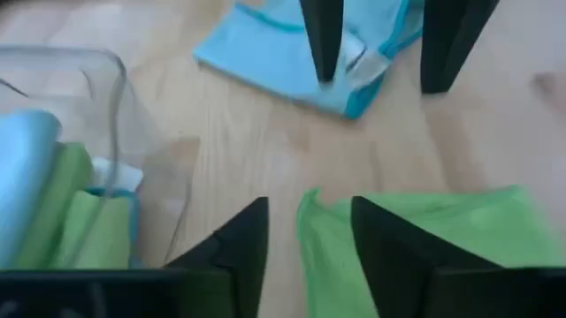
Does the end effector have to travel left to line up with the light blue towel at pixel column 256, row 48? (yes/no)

Yes.

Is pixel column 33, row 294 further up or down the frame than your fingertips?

Down.

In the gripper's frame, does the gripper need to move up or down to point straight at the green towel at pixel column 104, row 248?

Down.

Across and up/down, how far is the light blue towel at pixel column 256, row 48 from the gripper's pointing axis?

39 millimetres to the left, then 65 millimetres up.

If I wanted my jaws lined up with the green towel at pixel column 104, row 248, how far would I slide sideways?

110 millimetres to the left.

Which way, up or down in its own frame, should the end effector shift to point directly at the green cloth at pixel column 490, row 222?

Down.

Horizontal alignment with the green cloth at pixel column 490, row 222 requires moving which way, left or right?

Right.

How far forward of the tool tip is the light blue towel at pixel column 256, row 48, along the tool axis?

About 210 millimetres.

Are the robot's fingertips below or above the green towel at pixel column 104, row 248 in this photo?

Above.

